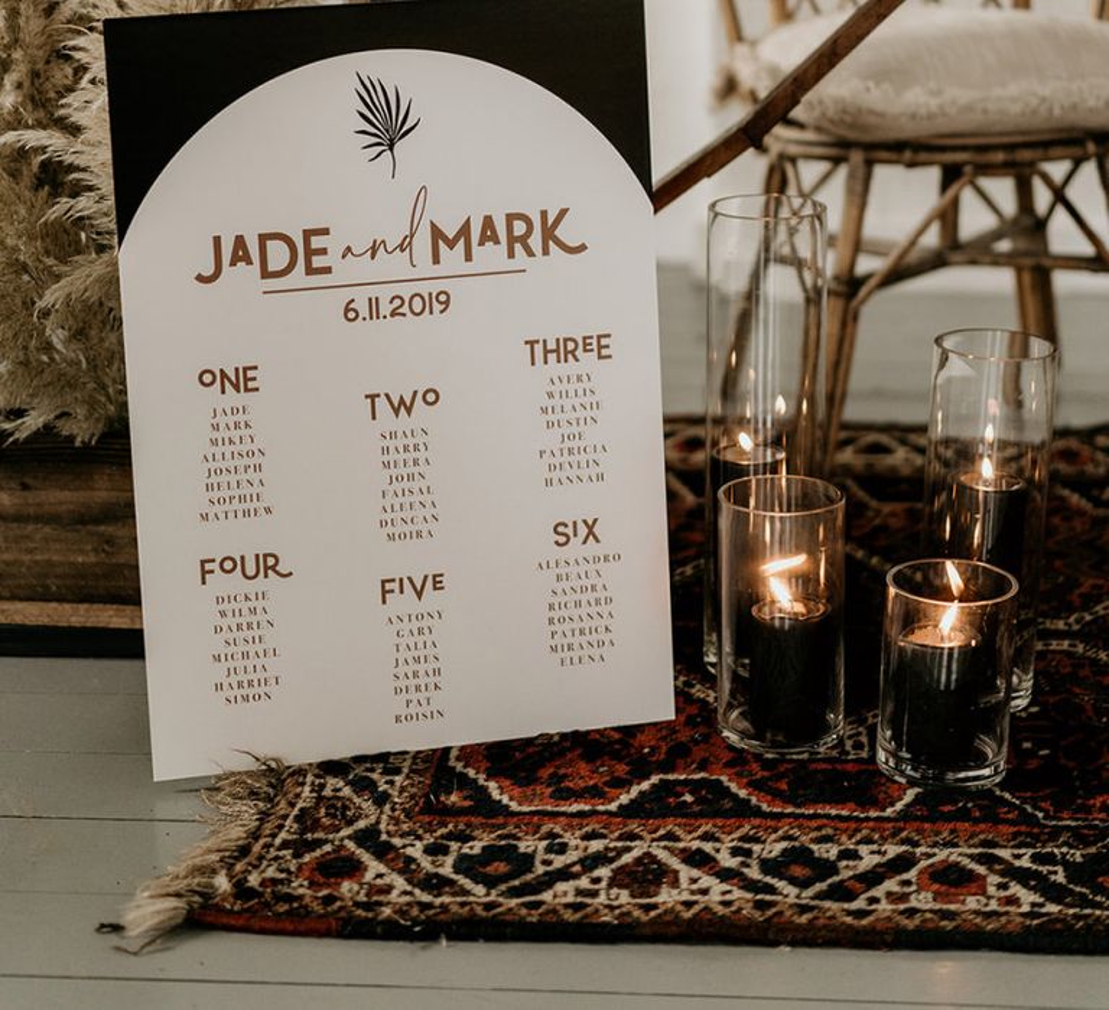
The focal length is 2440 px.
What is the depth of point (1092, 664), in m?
2.12
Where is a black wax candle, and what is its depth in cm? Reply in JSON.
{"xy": [719, 476], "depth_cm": 205.5}
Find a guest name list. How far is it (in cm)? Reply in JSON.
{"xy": [394, 419], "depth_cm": 191.2}
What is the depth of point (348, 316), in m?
1.89
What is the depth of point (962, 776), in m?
1.90
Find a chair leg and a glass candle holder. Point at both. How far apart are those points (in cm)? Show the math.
Chair leg: at (845, 297), depth: about 248.9 cm
Glass candle holder: at (761, 354), depth: about 203.5 cm
Difference in the image plane: about 15.1 cm
Depth difference = 248.9 - 203.5 = 45.4 cm
Distance = sqrt(difference in the image plane^2 + depth difference^2) = sqrt(15.1^2 + 45.4^2) = 47.8 cm
